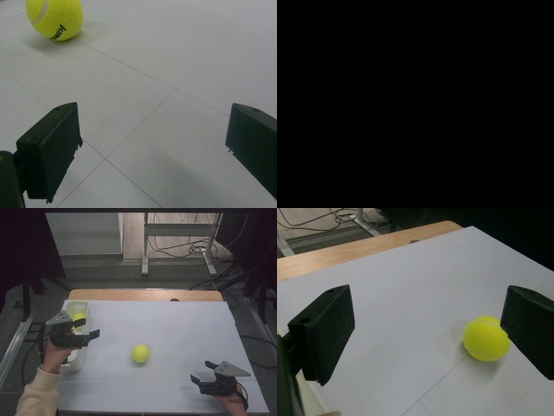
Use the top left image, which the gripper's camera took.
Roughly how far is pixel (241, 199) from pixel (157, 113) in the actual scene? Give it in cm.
8.4 centimetres
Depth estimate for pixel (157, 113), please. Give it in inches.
6.4 inches
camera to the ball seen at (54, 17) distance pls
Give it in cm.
21.3 centimetres
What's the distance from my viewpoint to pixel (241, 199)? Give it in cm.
11.6 centimetres
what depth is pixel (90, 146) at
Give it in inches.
5.6 inches
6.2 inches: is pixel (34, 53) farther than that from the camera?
yep
